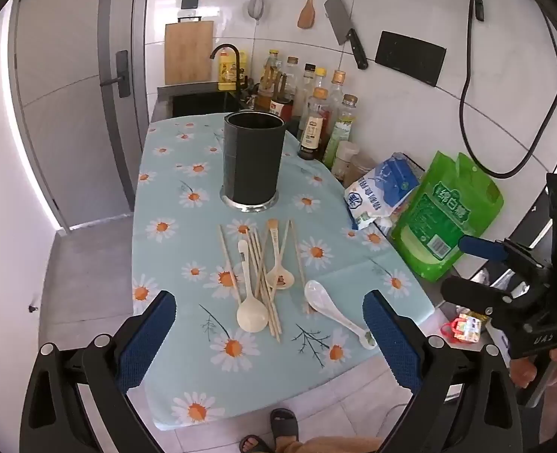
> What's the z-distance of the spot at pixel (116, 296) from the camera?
1096 millimeters
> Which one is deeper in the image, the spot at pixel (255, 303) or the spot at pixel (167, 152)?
the spot at pixel (167, 152)
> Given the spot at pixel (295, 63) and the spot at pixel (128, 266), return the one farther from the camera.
the spot at pixel (128, 266)
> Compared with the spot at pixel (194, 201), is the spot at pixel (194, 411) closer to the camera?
yes
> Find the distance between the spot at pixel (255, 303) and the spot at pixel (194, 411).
167 millimeters
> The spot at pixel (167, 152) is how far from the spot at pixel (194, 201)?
239 millimeters
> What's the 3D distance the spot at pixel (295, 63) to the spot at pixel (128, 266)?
1433 millimeters
